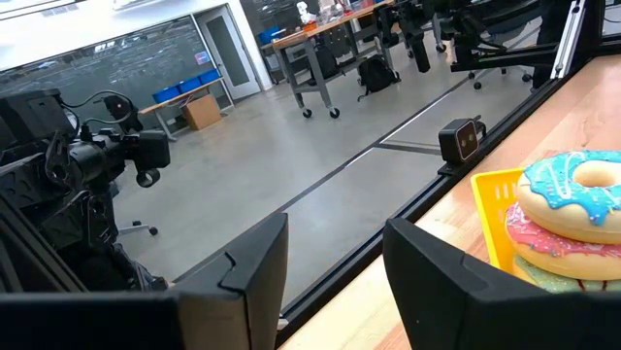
Input: The donut at x=570, y=184 left of the gripper?
Output: no
Input: In a straight line, how far is the basket at x=486, y=189 from the fingertips? Give it in millimeters. No need to be exact.
Output: 215 millimetres
Input: How far in front of the end effector tip, along its axis, is the donut at x=570, y=184? Give it in millimeters. No need to be exact.
Output: 89 millimetres
